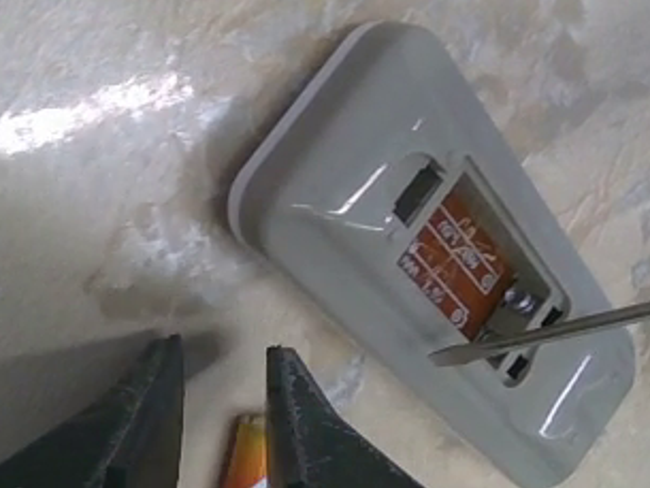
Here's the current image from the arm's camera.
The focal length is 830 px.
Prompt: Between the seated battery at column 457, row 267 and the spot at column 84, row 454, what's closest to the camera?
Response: spot at column 84, row 454

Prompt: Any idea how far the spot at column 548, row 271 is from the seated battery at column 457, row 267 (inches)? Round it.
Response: 1

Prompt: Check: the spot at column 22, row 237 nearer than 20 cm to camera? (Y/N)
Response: Y

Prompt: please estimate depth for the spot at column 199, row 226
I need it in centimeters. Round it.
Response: 15

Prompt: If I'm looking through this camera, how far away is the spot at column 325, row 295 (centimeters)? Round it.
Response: 15

